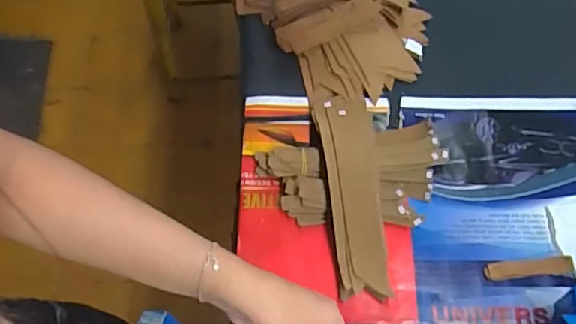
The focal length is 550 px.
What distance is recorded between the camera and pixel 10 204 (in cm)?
38.9

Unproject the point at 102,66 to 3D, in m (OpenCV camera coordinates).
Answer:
(-0.584, -0.301, 1.718)

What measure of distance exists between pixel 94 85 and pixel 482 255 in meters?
1.41

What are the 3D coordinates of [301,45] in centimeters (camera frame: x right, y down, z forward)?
(1.7, -15.5, 72.5)

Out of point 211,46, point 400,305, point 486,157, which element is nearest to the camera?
point 400,305

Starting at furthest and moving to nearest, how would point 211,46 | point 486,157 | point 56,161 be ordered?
1. point 211,46
2. point 486,157
3. point 56,161

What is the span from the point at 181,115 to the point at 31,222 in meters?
1.20

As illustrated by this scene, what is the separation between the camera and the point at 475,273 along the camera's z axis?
24.24 inches

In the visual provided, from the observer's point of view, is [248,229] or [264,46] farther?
[264,46]

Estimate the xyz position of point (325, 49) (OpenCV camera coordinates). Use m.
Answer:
(0.050, -0.148, 0.722)

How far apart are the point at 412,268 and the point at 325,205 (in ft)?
0.40

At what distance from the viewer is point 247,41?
78.4cm

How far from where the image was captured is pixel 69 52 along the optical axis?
1742 millimetres

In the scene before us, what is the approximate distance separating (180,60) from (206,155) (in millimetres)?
310

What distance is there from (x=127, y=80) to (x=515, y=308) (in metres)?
1.38

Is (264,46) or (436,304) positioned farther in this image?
(264,46)

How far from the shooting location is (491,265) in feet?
2.01

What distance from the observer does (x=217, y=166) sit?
1520 millimetres

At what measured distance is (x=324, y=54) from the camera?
724 mm

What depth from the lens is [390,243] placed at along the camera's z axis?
62.5cm

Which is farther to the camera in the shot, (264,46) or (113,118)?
(113,118)

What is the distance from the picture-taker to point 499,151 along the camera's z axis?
0.68 m

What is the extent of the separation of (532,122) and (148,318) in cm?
53.0
